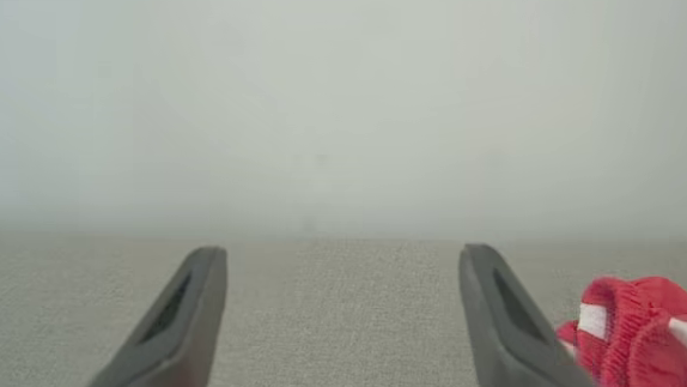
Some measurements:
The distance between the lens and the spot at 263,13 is 52.1cm.
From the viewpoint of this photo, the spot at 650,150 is 52.2cm away.
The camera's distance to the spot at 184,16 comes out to 53.6cm.
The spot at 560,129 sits 52.8cm from the camera.
